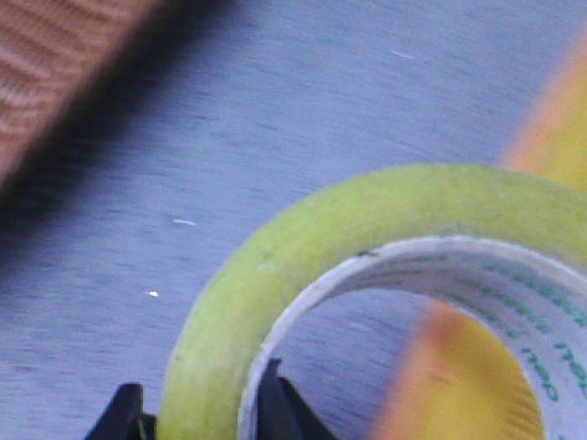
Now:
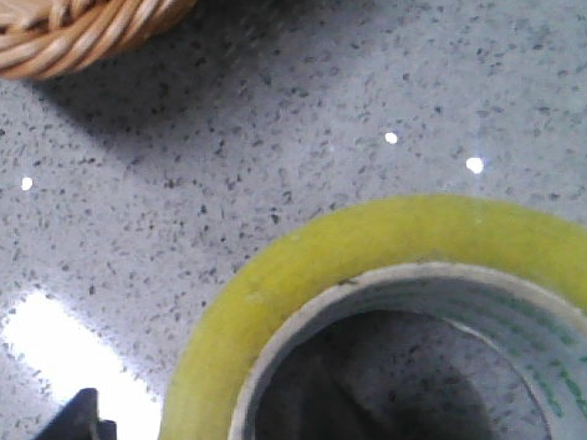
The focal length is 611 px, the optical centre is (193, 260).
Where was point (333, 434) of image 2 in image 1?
on the gripper
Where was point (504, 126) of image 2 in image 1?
[144, 273]
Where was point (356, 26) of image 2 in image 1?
[64, 229]
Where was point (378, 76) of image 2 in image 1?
[77, 254]
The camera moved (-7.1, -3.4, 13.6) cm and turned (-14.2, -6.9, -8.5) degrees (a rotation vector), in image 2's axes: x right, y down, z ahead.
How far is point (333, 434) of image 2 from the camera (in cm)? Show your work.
In image 1: it moves with the camera, so can't triangulate
Estimated depth ~ 9.6 cm
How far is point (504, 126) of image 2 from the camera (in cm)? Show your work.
In image 1: (144, 273)
Lens distortion: small
Corrected for the turn = (144, 273) rotated by (14.2, 6.9, 8.5) degrees = (228, 118)
Parallax in x = 228 - 504 = -276 px
Pixels from centre = 228 - 193 = 35 px
Depth = (focal length * move right - pixels from centre * move ahead) / parallax = (611 * (-7.1) - 35 * 13.6) / (-276) = (-4338.1 - 476) / (-276) = -4814.1 / (-276) = 17.4 cm
